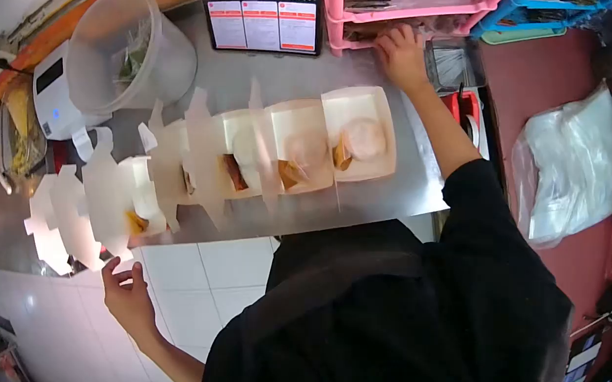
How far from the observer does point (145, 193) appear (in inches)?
27.54

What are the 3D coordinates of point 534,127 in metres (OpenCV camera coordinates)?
(0.506, -0.128, 0.518)

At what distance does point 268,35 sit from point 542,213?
0.740m

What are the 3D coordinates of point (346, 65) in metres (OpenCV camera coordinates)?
(0.086, -0.269, 0.608)

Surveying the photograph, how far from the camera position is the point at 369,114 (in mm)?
593

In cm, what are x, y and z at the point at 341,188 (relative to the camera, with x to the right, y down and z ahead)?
(7.7, -0.6, 65.0)

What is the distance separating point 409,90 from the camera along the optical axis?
0.462m

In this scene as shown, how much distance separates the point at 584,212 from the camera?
0.494 metres

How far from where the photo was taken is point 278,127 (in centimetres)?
66.6

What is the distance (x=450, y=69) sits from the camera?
572 mm

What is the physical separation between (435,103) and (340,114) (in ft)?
0.670

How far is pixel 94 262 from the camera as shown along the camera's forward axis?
638 millimetres

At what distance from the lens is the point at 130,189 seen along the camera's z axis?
66.9 centimetres

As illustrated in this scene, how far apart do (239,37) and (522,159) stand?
0.683 metres

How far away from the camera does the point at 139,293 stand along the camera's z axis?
36.4 cm
